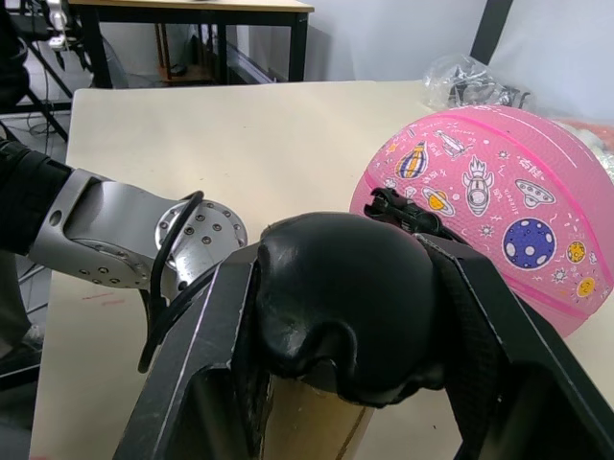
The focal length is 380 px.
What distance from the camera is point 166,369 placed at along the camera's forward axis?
57mm

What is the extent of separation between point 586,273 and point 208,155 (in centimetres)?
42.8

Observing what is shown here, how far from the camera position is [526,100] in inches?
25.32

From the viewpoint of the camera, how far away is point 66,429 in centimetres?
21.7

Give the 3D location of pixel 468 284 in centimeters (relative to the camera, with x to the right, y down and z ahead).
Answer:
(3.0, 1.0, 6.8)

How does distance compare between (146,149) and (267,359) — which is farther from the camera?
(146,149)

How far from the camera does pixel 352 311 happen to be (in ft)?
0.21

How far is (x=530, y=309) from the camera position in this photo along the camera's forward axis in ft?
0.21

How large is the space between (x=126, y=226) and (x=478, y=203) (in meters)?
0.20

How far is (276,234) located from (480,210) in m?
0.16

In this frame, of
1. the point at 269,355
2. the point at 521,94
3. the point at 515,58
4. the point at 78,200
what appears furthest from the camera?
the point at 515,58

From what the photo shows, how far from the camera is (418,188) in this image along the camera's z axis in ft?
0.71

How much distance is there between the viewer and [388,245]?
0.07 meters

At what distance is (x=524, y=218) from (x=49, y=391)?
298 millimetres

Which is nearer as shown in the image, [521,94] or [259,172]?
[259,172]

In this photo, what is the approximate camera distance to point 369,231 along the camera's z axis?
7.6cm

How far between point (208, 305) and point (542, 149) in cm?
21.5

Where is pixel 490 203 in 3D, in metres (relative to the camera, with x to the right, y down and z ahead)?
(0.099, -0.014, 0.198)

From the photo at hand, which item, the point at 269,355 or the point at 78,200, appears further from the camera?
the point at 78,200

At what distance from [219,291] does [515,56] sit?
100.3 centimetres

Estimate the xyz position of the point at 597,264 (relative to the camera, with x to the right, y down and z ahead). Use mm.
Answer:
(157, 19, 198)

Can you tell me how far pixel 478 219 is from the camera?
19.8 cm

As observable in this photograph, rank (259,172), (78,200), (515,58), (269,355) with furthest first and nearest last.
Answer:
(515,58) > (259,172) > (78,200) > (269,355)
